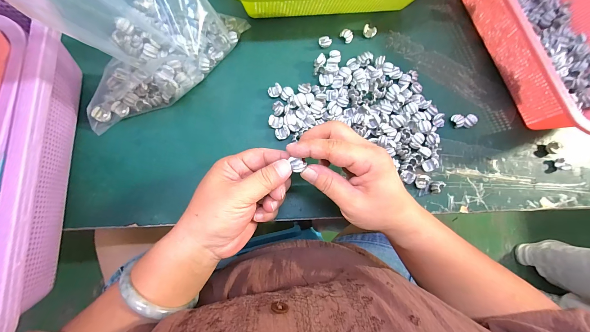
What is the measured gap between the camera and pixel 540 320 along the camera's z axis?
0.21m

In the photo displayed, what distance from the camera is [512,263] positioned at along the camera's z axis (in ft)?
3.50

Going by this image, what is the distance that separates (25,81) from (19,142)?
0.05m

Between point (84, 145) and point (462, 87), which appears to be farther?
point (462, 87)

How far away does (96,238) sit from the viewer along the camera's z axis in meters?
0.46

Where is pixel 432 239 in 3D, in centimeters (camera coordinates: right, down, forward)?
(12.1, 6.5, 22.1)

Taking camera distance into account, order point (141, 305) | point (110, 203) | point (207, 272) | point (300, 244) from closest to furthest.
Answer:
point (141, 305)
point (207, 272)
point (110, 203)
point (300, 244)

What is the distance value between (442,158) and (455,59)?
0.14 meters

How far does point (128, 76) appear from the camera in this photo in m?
0.28

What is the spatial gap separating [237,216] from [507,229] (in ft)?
4.39

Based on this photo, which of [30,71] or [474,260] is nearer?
[30,71]

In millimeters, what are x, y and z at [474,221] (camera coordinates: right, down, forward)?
(779, 239, 1086)

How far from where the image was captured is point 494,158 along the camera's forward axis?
0.32 m

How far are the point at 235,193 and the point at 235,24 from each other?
23.2cm

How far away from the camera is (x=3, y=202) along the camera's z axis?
180 mm

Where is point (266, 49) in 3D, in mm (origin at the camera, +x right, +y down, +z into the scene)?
(-37, -148, 318)

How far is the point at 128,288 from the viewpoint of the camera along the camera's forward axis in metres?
0.20

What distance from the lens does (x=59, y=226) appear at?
0.824ft

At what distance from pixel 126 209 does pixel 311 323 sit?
0.23m

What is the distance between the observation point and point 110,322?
0.643 feet

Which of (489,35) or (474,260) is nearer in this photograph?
(474,260)

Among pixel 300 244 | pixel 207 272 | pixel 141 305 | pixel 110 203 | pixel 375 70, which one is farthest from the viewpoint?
pixel 300 244

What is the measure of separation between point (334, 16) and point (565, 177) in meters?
0.37
